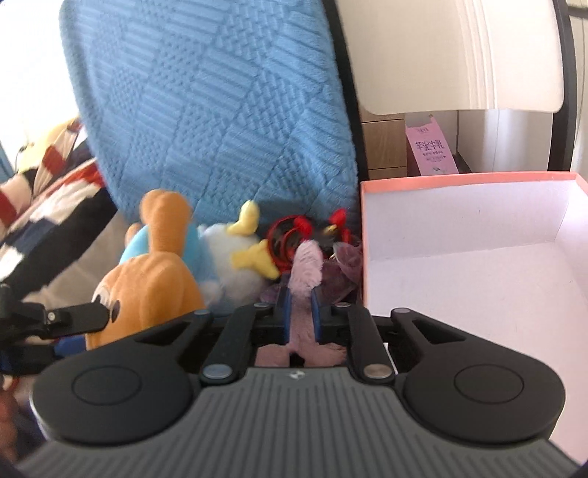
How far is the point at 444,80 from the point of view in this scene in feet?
0.756

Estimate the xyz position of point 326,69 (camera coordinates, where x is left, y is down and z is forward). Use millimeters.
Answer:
(-24, -139, 206)

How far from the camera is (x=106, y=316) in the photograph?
148 mm

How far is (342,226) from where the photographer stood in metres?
0.289

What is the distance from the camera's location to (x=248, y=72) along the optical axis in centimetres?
22.6

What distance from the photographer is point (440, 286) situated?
0.287 m

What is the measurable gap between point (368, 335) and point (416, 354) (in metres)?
0.015

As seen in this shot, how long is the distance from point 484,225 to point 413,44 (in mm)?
226

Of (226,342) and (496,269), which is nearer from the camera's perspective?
(226,342)

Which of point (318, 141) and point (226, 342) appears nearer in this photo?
point (226, 342)

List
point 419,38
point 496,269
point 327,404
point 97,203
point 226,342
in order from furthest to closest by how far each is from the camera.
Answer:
point 97,203
point 496,269
point 419,38
point 226,342
point 327,404

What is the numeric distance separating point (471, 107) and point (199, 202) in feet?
1.162

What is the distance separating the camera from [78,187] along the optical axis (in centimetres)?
38.9

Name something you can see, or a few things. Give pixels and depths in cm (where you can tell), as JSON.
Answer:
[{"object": "box", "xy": [470, 220], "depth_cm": 28.3}, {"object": "pink toy", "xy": [307, 265]}]

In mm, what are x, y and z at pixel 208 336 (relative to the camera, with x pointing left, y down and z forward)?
(29, 34, 82)

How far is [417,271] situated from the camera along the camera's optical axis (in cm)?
31.2

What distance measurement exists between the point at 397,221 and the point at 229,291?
20.2cm

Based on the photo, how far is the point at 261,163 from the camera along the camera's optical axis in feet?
0.940
